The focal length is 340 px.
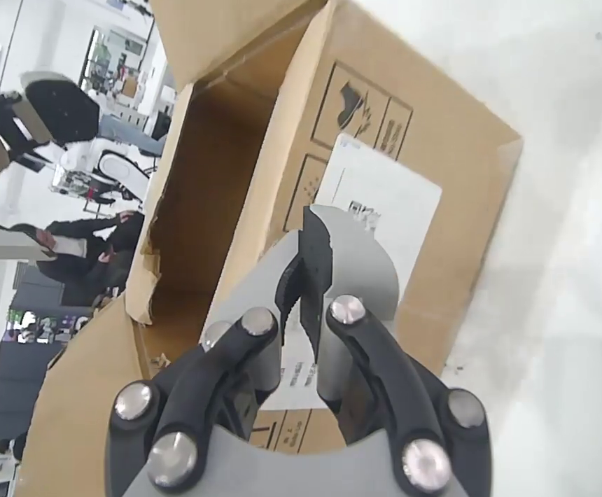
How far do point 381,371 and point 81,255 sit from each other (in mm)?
2564

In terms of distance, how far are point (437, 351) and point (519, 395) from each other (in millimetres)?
48

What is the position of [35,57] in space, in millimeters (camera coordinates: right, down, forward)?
(-4397, -3130, 5181)

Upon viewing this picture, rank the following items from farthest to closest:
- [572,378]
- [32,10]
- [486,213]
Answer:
[32,10] > [486,213] > [572,378]

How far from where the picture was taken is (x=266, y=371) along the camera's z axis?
0.09m

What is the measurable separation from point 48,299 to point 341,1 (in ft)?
18.17

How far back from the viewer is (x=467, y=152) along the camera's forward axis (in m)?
0.18

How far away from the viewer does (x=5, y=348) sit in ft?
14.29

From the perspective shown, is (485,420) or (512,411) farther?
(512,411)

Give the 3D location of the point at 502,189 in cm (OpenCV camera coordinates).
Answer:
(12.3, -3.6, 19.7)

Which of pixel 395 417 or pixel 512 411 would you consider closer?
pixel 395 417

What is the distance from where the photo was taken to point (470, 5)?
247 millimetres

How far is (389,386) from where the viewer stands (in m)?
0.07

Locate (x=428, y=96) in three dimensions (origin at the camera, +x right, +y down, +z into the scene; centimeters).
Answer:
(6.1, -7.3, 15.5)

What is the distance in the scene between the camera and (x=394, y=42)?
5.50 inches

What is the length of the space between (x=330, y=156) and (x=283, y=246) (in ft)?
0.16

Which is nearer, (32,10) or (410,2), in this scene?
(410,2)

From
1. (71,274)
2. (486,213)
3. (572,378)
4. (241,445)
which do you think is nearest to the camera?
(241,445)

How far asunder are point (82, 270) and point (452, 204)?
8.358 ft

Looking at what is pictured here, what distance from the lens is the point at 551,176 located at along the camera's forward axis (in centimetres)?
18.2

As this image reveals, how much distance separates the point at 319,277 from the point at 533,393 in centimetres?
15.0

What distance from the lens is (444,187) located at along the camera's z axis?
0.17 m

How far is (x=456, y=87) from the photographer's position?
0.16 m
